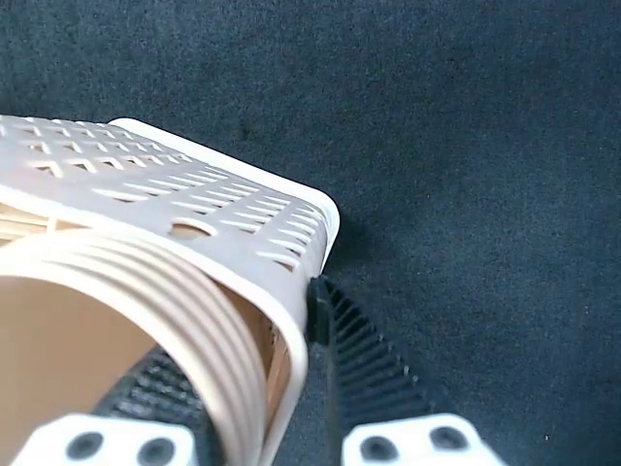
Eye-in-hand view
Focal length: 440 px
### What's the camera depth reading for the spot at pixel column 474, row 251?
About 22.5 cm

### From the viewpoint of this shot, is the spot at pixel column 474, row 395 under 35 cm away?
Yes

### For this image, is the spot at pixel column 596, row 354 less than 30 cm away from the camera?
Yes

